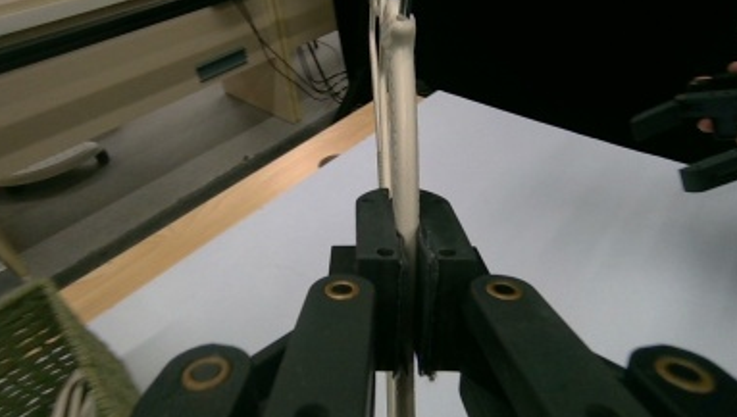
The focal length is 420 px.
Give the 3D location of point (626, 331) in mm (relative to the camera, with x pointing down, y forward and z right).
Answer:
(110, 379, 230)

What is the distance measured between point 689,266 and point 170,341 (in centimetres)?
51.9

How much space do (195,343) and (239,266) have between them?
97 millimetres

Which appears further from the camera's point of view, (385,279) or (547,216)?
(547,216)

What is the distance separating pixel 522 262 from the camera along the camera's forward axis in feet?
1.462

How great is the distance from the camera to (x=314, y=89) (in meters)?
1.946

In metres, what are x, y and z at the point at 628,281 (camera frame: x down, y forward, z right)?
(0.072, 0.416, 0.255)

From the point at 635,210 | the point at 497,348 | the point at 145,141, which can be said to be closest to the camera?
the point at 497,348

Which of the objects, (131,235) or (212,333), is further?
(131,235)

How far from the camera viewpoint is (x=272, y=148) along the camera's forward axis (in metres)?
1.744

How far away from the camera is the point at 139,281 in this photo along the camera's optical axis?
48.2cm

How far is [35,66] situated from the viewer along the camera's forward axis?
1120mm

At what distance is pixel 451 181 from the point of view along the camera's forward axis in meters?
0.552

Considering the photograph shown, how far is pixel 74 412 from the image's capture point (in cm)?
34.1

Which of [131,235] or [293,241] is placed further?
[131,235]

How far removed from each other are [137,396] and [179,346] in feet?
0.185

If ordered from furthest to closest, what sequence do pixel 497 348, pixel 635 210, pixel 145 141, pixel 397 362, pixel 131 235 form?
1. pixel 145 141
2. pixel 131 235
3. pixel 635 210
4. pixel 397 362
5. pixel 497 348

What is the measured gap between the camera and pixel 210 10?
1400mm

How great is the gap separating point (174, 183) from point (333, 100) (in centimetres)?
82.9

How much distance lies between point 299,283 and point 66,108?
1.202 m

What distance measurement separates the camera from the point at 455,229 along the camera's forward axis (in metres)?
0.090

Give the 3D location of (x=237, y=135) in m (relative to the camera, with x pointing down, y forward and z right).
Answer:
(-0.329, 1.849, -0.588)

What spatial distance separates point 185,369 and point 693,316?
46.2 cm
